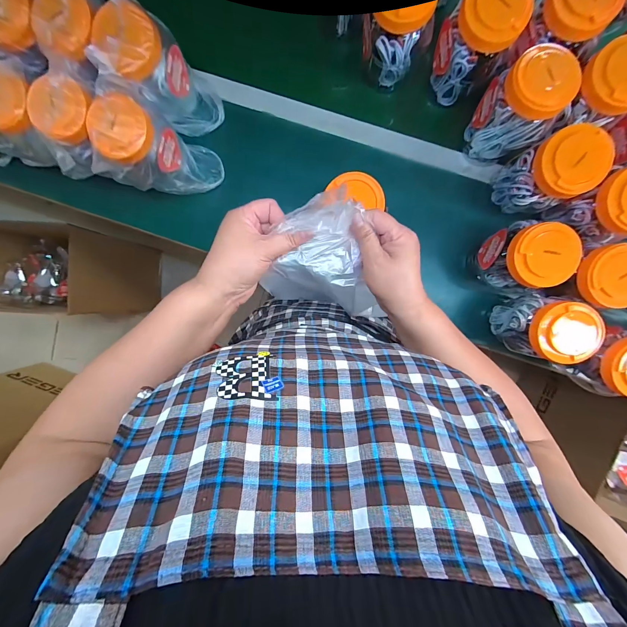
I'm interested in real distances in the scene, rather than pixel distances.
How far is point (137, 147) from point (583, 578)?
649 millimetres

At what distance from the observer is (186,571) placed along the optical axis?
11.6 cm

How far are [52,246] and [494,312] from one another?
1.73 metres

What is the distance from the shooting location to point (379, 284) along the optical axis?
0.31m

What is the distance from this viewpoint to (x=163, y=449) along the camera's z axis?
159 millimetres

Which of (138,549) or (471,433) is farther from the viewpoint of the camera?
(471,433)

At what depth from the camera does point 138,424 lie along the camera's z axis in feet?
0.59

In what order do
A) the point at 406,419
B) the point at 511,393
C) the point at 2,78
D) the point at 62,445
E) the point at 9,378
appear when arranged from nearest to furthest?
the point at 406,419 → the point at 62,445 → the point at 511,393 → the point at 2,78 → the point at 9,378

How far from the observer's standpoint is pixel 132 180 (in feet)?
1.66

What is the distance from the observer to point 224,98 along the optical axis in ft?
1.88

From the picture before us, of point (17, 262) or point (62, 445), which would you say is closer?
point (62, 445)

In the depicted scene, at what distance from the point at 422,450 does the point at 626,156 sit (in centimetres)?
62.4

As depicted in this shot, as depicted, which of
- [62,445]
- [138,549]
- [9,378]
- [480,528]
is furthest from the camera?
[9,378]

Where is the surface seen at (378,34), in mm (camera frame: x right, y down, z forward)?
(104, -451, 457)

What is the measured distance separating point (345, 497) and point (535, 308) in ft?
1.57

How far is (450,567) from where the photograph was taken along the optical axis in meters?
0.13

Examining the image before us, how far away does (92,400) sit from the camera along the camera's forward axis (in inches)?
10.64

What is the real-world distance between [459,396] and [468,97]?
59.6cm

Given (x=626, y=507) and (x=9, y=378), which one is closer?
(x=626, y=507)

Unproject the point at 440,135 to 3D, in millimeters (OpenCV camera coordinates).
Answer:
(279, -392, 622)

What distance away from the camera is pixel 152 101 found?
492 millimetres

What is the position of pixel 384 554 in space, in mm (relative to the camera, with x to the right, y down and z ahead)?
(34, 116, 136)

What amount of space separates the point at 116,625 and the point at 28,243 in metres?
1.61
